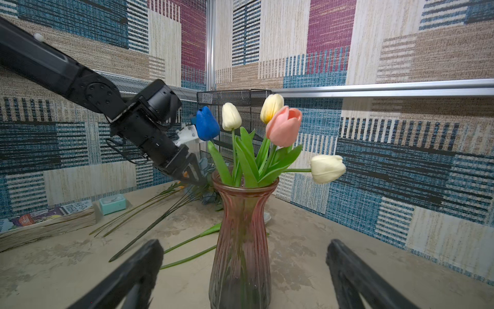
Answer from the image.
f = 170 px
If the picture were mirrored vertically, on which side of the blue tulip seen at (x=206, y=123) would the pink tulip seen at (x=283, y=126) show up, right or left?

right

If horizontal pixel positions are counted from the image's right edge, is the blue tulip seen at (x=206, y=123)'s value larger or smaller than the gripper's?

larger

For 'the gripper does not have the pink tulip seen at (x=283, y=126) on its ___ side' to be accurate in the camera view, which word goes in the blank, left or right?

left

